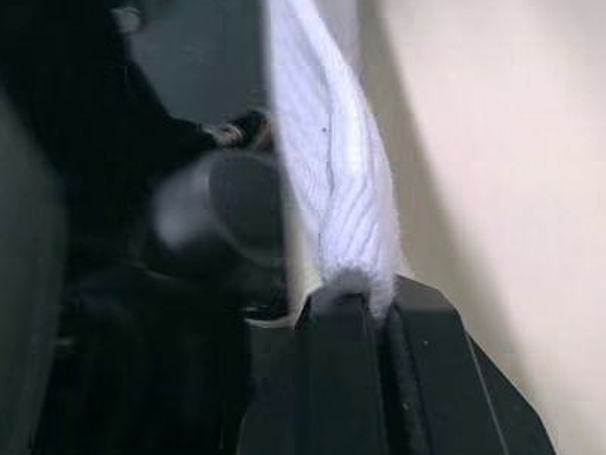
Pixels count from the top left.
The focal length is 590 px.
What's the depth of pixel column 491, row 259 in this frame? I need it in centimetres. ~15.1 centimetres
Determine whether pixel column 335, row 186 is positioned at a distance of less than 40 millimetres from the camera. No
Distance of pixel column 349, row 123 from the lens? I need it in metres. ~0.095 metres
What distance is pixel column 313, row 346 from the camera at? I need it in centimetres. ~6.9 centimetres
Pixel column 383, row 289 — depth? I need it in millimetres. ~79 millimetres
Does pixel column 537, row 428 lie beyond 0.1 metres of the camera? No
